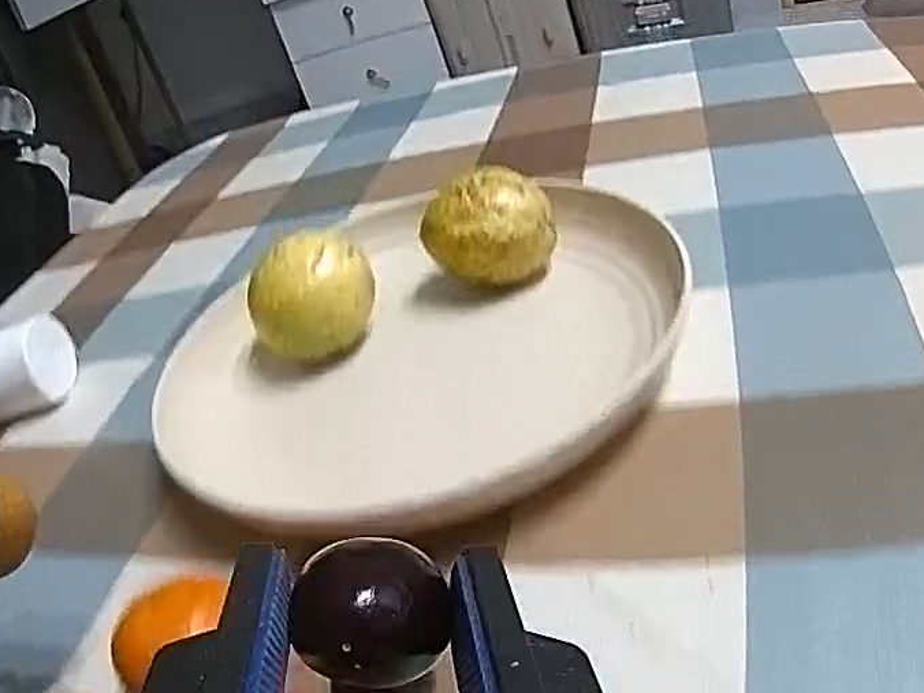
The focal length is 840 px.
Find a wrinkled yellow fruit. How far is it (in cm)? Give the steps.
Position in the image: (490, 223)
Edges: (420, 227), (554, 227)
Size in the image = 554 - 420 = 134 px
True size ≈ 5.2 cm
Distance from the camera = focal length * true size / size in the image = 840 * 5.2 / 134 = 32.6 cm
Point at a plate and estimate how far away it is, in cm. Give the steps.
Position in the image: (474, 395)
Edges: (156, 393), (678, 334)
Size in the image = sqrt((678 - 156)^2 + (393 - 334)^2) = 525 px
True size ≈ 18.9 cm
Distance from the camera = focal length * true size / size in the image = 840 * 18.9 / 525 = 30.2 cm
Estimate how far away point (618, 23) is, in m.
1.629
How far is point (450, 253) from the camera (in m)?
0.317
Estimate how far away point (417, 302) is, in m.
0.346
